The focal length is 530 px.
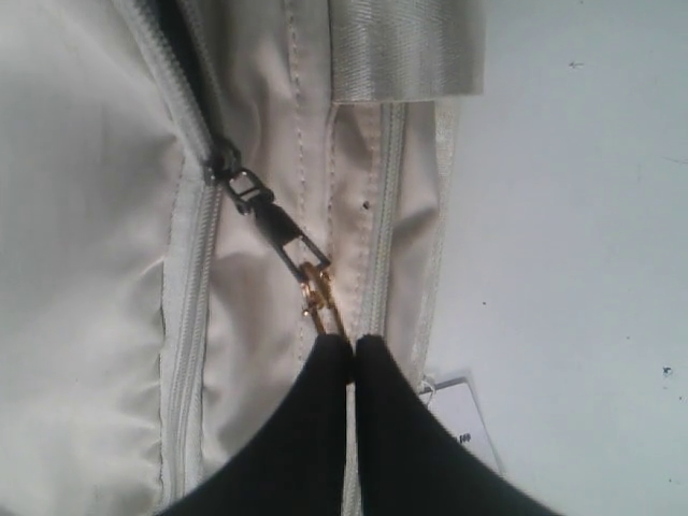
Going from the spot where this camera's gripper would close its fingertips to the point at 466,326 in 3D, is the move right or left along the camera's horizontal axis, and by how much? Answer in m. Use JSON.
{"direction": "right", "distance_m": 0.067}

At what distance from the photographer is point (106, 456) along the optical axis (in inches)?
8.97

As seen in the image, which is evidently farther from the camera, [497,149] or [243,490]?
[497,149]

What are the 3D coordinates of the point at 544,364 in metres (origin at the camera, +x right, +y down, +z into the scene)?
(0.110, 0.071, 0.289)

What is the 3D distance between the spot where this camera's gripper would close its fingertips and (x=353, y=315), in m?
0.040

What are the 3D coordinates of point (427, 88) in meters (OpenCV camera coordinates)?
(0.023, -0.039, 0.140)

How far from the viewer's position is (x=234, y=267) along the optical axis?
0.647ft

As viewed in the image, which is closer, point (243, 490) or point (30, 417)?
point (243, 490)

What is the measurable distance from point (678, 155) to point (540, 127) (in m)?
0.066

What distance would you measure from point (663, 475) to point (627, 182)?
0.162 metres

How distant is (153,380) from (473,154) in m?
0.187

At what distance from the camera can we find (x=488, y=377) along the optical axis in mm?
296

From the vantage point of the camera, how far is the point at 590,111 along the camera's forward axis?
26.3cm

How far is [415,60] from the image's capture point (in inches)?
5.39

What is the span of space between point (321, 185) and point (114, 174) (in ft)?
0.324

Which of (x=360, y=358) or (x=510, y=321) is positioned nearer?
(x=360, y=358)

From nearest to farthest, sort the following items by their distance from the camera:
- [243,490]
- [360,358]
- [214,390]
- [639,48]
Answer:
1. [243,490]
2. [360,358]
3. [214,390]
4. [639,48]

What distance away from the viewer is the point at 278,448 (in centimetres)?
7.3

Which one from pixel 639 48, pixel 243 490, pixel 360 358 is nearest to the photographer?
pixel 243 490

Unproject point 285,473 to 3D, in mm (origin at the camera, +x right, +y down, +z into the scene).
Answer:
(-7, 30, 67)

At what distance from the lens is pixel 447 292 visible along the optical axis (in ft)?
0.954

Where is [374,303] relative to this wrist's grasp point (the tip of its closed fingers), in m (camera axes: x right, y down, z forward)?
(0.008, -0.011, 0.039)

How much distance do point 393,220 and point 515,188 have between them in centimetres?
14.0

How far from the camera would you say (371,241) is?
152 mm

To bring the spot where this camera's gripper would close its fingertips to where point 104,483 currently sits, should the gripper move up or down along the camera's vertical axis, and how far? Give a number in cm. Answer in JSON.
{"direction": "down", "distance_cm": 7.5}

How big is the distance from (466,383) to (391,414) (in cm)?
23.1

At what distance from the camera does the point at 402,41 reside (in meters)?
0.135
